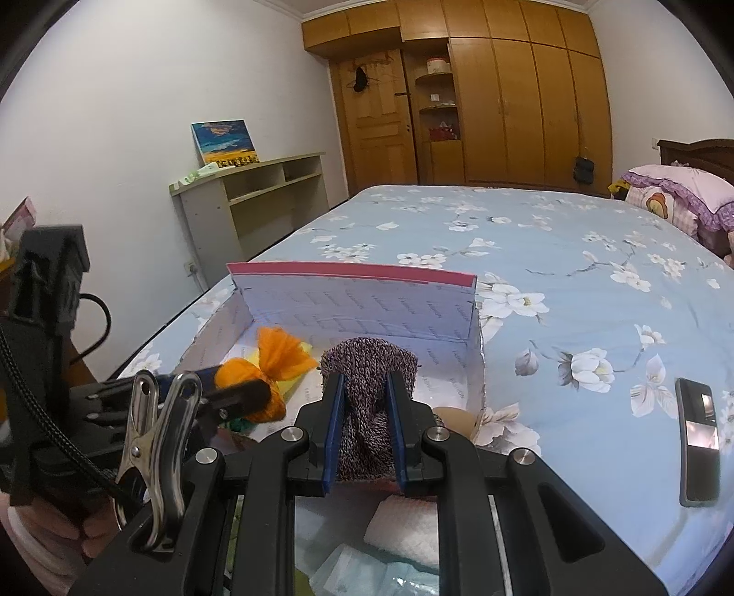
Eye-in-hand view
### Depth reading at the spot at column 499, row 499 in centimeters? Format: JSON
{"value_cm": 6.0}

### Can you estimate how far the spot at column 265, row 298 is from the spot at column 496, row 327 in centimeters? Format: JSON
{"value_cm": 26.9}

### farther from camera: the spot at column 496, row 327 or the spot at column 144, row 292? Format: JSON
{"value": "spot at column 144, row 292"}

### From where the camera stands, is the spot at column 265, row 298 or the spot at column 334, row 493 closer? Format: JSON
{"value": "spot at column 334, row 493"}

